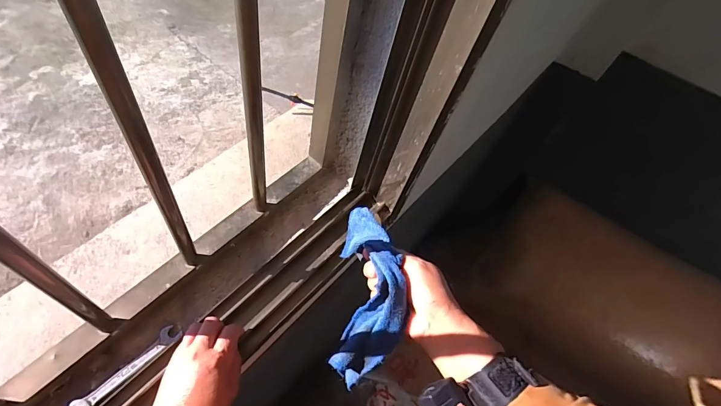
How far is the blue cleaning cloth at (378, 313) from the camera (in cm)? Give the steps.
Opposite edges: (368, 208), (348, 390)
True size: about 20.3 cm
Size in pixels = sqrt((368 - 348)^2 + (390 - 208)^2) = 183 px
Focal length: about 360 px
Depth = focal length * true size / size in pixels = 360 * 20.3 / 183 = 39.9 cm
